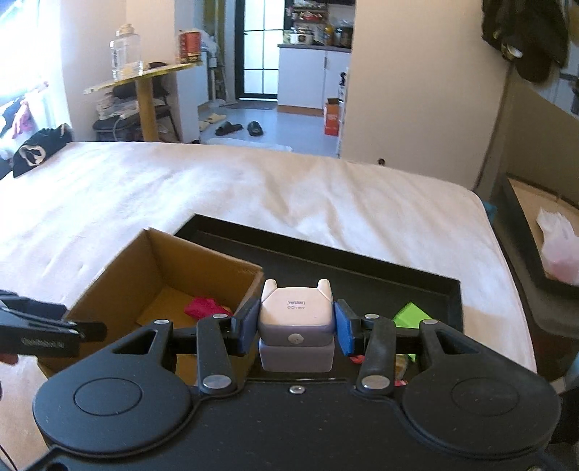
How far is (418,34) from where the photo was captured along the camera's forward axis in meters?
1.01

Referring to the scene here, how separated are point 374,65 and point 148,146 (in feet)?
3.92

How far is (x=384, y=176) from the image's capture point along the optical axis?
62.3 centimetres

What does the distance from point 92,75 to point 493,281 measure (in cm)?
217.6

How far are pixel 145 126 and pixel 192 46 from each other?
0.42 m

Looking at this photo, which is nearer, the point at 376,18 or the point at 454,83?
the point at 376,18

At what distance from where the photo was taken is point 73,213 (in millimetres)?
472

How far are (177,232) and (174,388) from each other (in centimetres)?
36.9

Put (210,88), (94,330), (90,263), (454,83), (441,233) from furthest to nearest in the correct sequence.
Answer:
(210,88), (454,83), (441,233), (90,263), (94,330)

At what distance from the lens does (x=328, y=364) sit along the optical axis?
0.12 m

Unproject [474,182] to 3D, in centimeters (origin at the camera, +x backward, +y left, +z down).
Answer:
(-145.8, -115.4, -36.7)

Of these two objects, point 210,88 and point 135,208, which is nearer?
point 135,208

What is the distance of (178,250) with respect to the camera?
27.3 cm

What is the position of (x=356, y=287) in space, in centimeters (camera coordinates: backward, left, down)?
(-35.5, -8.0, 6.5)

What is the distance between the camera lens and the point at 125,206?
1.636 ft

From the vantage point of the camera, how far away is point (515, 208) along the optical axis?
49.5 centimetres

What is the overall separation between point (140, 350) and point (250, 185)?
513 millimetres

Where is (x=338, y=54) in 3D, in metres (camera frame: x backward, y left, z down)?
(-2.152, -0.395, -1.774)

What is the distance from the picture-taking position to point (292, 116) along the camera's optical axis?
101.51 inches

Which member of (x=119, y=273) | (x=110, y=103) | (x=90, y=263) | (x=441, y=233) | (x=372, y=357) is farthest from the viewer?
(x=110, y=103)

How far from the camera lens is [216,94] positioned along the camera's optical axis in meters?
2.95

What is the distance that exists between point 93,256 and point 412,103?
1.57m

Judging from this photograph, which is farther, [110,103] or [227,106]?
[227,106]
